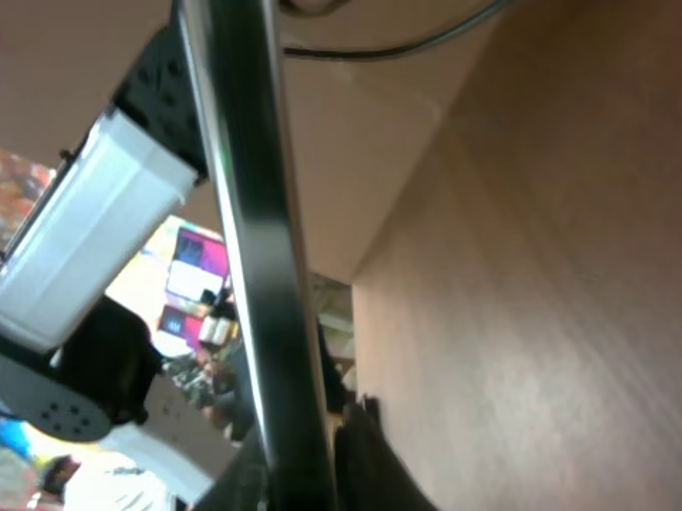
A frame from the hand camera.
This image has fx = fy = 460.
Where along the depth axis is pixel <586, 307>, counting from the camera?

14.3 inches

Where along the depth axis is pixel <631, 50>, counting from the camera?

16.2 inches

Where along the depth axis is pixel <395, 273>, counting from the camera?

29.5 inches

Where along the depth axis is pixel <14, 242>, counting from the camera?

10.3 inches

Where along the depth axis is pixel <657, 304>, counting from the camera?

12.1 inches

